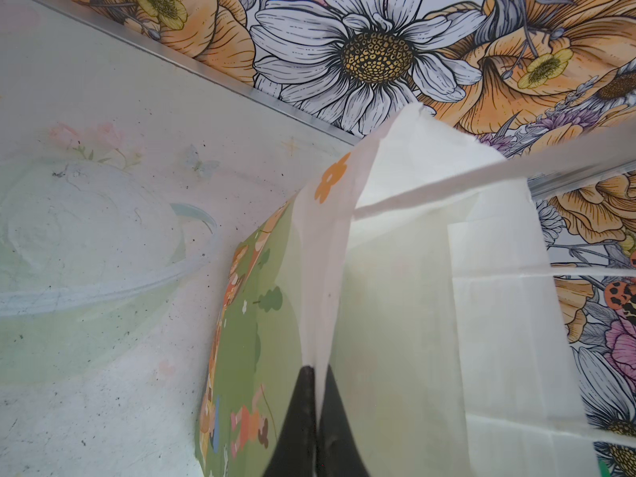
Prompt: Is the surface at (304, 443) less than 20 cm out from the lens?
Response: yes

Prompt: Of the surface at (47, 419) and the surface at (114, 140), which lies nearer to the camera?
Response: the surface at (47, 419)

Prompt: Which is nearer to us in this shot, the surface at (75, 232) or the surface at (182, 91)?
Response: the surface at (75, 232)

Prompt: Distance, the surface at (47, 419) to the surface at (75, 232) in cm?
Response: around 14.8 cm

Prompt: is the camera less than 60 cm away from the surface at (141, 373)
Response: yes

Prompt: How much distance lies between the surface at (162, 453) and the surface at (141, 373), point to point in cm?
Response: around 7.0 cm

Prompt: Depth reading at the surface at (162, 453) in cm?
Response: around 25.1 cm

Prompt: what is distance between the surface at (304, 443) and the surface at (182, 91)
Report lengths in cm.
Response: around 40.8 cm

